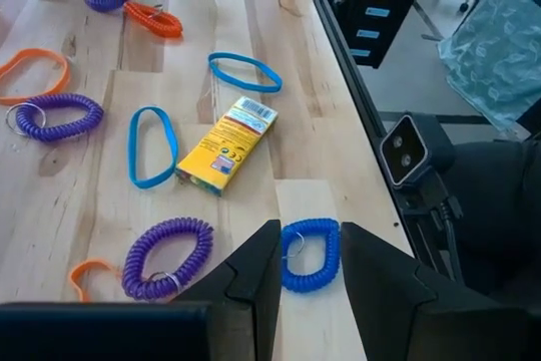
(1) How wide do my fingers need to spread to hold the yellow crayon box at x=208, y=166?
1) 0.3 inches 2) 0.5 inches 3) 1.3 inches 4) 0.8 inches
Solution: 3
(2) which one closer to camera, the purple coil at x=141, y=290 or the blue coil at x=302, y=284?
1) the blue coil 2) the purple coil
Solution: 2
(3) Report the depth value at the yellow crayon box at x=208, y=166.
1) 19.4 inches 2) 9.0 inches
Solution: 2
